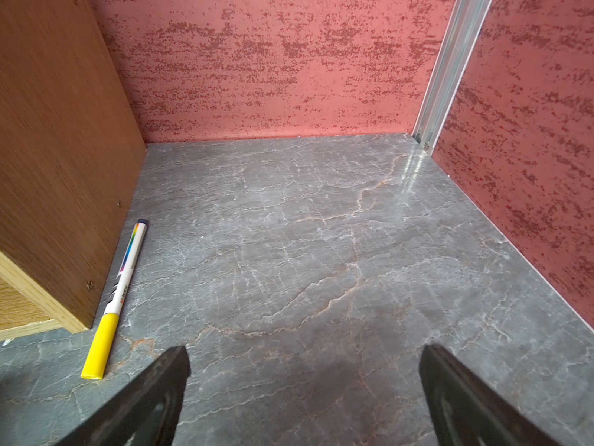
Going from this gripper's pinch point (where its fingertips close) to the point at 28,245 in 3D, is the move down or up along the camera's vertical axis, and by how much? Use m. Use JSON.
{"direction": "up", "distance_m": 0.037}

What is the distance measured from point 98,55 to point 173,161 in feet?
0.427

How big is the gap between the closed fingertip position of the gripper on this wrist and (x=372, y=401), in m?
0.104

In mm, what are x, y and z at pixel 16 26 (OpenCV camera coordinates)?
(-181, -118, 161)

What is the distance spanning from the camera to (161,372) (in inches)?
3.13

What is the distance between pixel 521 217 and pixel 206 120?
0.478 meters

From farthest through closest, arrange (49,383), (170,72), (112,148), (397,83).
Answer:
(397,83)
(170,72)
(112,148)
(49,383)

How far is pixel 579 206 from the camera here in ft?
0.833

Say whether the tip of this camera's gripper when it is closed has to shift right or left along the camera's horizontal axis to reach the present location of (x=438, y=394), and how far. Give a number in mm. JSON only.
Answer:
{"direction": "right", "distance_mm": 45}

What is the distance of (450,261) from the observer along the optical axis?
0.810 ft

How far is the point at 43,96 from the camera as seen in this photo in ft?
0.579

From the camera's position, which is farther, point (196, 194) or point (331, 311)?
point (196, 194)

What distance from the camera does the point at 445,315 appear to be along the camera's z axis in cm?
20.8

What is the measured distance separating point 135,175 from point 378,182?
1.027 feet

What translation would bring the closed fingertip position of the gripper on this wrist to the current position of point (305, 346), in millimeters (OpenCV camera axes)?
(4, 37, 92)

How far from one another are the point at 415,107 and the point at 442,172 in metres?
0.163

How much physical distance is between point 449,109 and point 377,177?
0.209 meters

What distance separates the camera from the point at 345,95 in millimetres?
420

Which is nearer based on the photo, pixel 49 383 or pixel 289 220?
pixel 49 383

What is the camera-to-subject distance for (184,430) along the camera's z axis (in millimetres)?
154

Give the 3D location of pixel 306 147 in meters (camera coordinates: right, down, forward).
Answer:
(0.014, -0.111, 0.391)

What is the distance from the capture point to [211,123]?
0.421 meters

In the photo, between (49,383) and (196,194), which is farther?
(196,194)

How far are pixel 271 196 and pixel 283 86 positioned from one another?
0.640 feet

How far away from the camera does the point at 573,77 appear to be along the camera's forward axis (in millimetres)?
249

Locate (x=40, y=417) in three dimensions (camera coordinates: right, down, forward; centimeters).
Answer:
(-15.7, 11.1, 15.6)

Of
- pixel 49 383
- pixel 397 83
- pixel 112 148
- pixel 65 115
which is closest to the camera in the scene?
pixel 49 383
